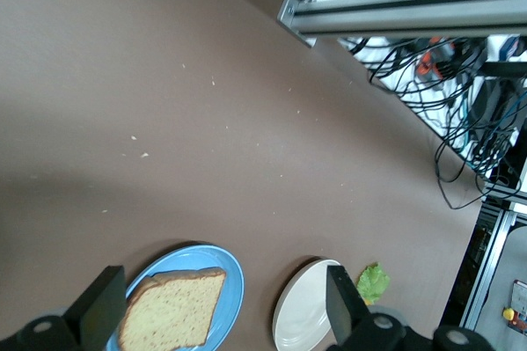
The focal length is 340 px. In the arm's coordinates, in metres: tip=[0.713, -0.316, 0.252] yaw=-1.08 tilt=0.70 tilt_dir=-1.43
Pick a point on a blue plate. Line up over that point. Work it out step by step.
Blue plate: at (195, 258)
Spot straight below the gripper: (88, 149)
Gap right in the picture: about 0.109 m
Gap up in the picture: about -0.180 m
Picture right, in the arm's axes = (cos(yaw), sin(yaw)) = (cos(-1.08), sin(-1.08)) = (0.471, -0.882)
Picture up, in the arm's axes = (-sin(yaw), cos(yaw)) = (0.882, 0.471)
Move = gap right * picture right + gap up * picture up = 0.109 * (0.471, -0.882) + (-0.180) * (0.882, 0.471) = (-0.107, -0.181) m
New position = tip + move = (0.713, -0.316) + (-0.107, -0.181) = (0.606, -0.497) m
Length of the move = sqrt((-0.107)^2 + (-0.181)^2) = 0.210 m
Lined up before the move (within 0.02 m)? 0.210 >= 0.02, so no
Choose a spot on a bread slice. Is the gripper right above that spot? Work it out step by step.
Bread slice: at (172, 304)
Spot straight below the gripper: (88, 149)
Gap right in the picture: about 0.062 m
Gap up in the picture: about -0.220 m
Picture right, in the arm's axes = (cos(yaw), sin(yaw)) = (cos(-1.08), sin(-1.08)) = (0.471, -0.882)
Picture up, in the arm's axes = (-sin(yaw), cos(yaw)) = (0.882, 0.471)
Move = gap right * picture right + gap up * picture up = 0.062 * (0.471, -0.882) + (-0.220) * (0.882, 0.471) = (-0.165, -0.158) m
New position = tip + move = (0.713, -0.316) + (-0.165, -0.158) = (0.548, -0.474) m
Length of the move = sqrt((-0.165)^2 + (-0.158)^2) = 0.228 m
Lined up (within 0.02 m)? 0.228 >= 0.02, so no
